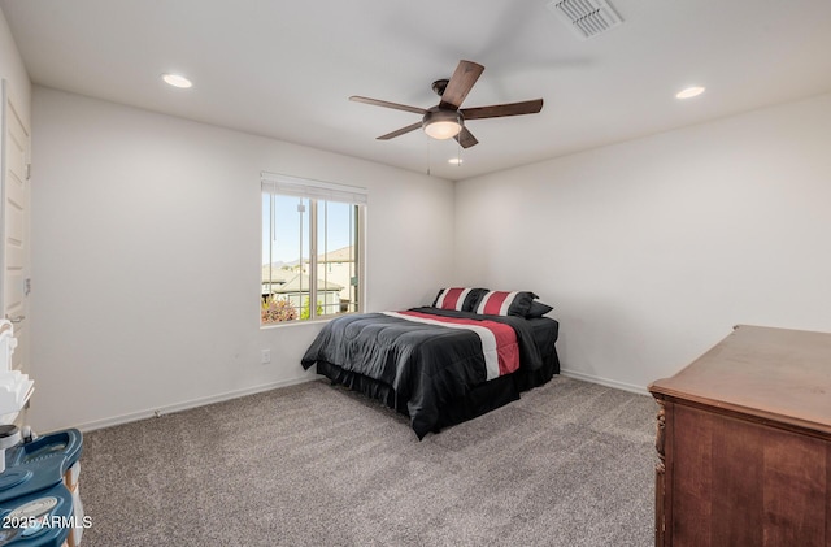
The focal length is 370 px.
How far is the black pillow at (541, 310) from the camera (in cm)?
399.6
